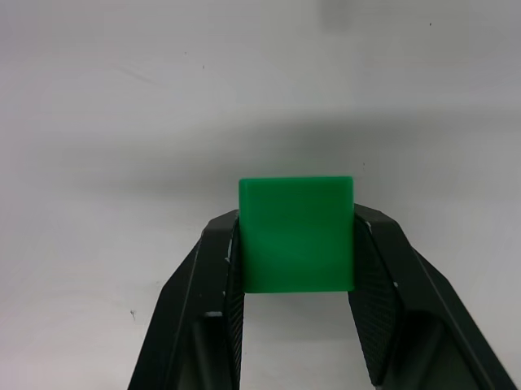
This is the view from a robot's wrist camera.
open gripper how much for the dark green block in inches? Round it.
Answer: 1
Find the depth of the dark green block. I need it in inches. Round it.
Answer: 3
